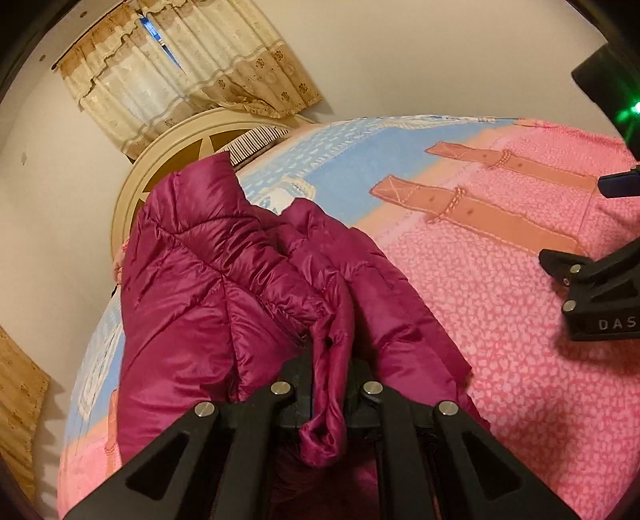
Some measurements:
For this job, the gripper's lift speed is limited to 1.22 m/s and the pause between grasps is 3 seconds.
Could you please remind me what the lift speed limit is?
The lift speed limit is 1.22 m/s.

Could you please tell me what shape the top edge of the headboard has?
The top edge of the headboard is curved like an arch.

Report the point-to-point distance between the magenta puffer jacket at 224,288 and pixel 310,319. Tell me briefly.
roughly 5.5 cm

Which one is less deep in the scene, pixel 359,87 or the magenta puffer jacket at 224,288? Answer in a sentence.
That would be the magenta puffer jacket at 224,288.

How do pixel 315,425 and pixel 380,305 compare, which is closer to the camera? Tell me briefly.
Pixel 315,425.

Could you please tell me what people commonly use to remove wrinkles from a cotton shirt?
A clothes iron

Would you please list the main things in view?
Bed, headboard, curtains, pillow, puffy garment, black gripper parts

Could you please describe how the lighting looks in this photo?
The room is lit fairly evenly, with a soft, warm tone on the walls.

